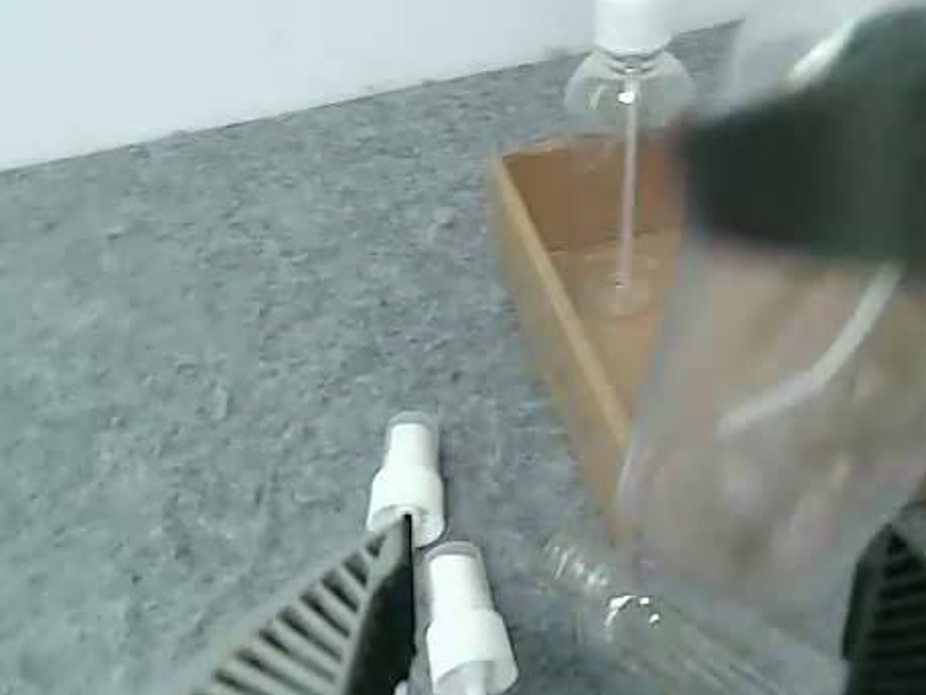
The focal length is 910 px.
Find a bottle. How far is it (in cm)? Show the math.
Pixel: (629, 90)
Edge pixels: (567, 96), (674, 116)
Size in pixels = √((674 - 567)² + (116 - 96)²) = 109 px
Actual size ≈ 3.5 cm
Depth = focal length · actual size / size in pixels = 910 · 3.5 / 109 = 29.2 cm
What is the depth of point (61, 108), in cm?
39.2
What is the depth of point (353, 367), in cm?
30.0
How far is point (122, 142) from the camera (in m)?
0.407
